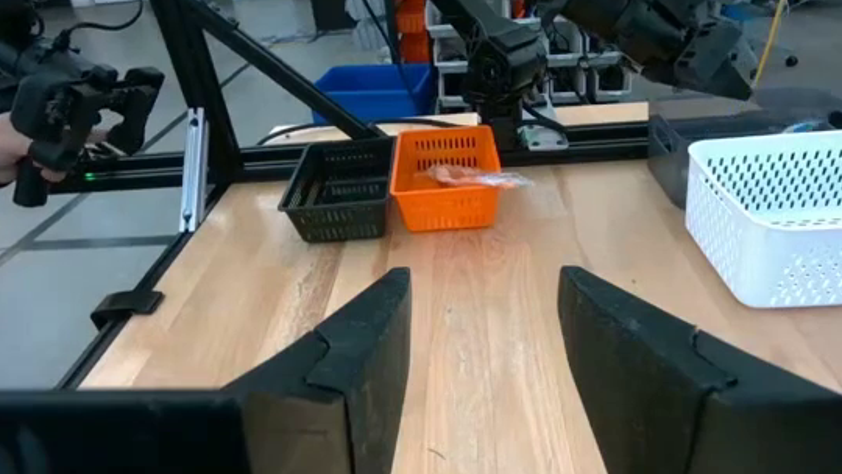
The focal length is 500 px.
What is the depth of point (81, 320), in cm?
171.3
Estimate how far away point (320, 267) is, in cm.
49.8
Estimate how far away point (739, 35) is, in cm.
41.5
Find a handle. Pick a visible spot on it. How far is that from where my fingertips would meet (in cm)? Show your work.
Where the fingertips would meet: pixel (483, 285), depth ≈ 10.9 cm
Handle: pixel (31, 184), depth ≈ 42.7 cm
Ahead = object depth - fingertip depth = 42.7 - 10.9 = 31.8 cm
Right of the fingertips ≈ -35.6 cm
Down from the fingertips ≈ -3.2 cm
Total distance = sqrt(ahead^2 + right^2 + down^2) = sqrt(31.8^2 + (-35.6)^2 + (-3.2)^2) = 47.8 cm
